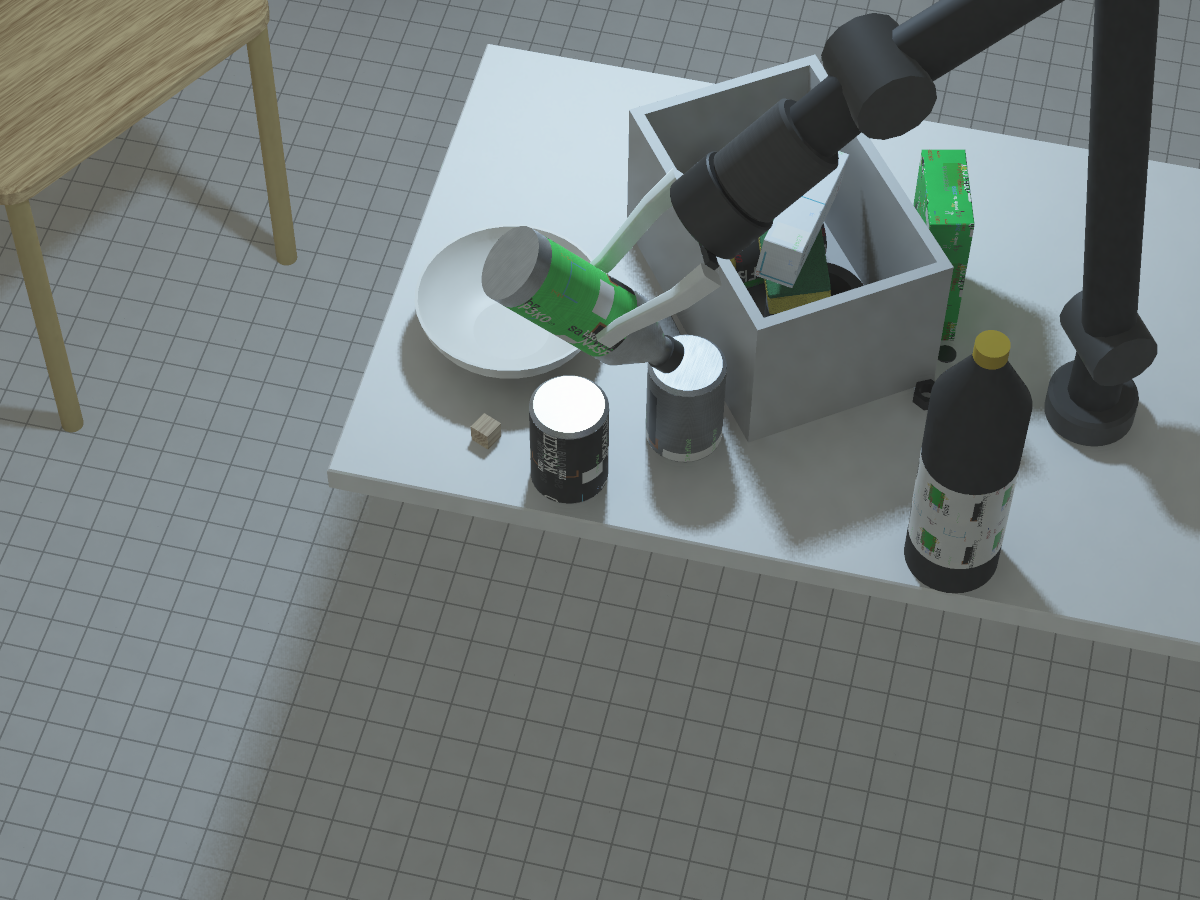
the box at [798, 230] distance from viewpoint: 8.0 ft.
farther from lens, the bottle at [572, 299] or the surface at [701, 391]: The surface at [701, 391].
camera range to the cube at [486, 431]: 8.3 ft.
